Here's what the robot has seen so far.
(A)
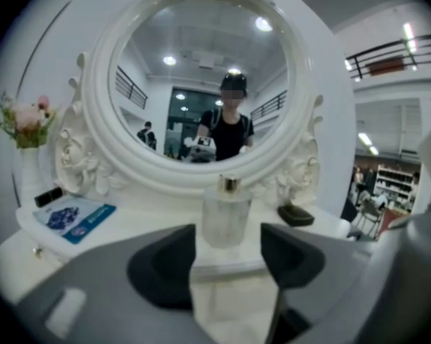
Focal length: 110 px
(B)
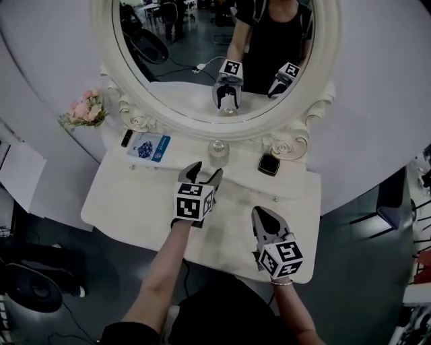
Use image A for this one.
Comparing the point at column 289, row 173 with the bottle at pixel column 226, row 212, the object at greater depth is the point at column 289, row 173.
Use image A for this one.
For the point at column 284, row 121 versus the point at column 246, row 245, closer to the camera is the point at column 246, row 245.
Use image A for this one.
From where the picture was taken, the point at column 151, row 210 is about 0.20 m away.
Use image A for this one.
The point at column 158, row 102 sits 3.71 m from the camera.
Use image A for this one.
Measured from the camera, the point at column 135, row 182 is 0.18 m away.
